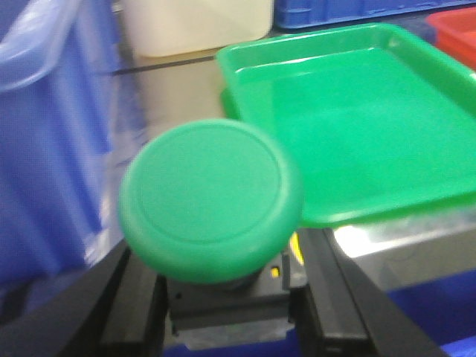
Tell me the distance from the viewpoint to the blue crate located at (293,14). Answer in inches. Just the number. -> 22.9
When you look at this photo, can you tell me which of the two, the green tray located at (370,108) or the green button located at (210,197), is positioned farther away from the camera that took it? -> green tray
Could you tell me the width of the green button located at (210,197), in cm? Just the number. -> 3.6
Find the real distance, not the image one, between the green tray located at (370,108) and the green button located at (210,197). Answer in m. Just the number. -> 0.379
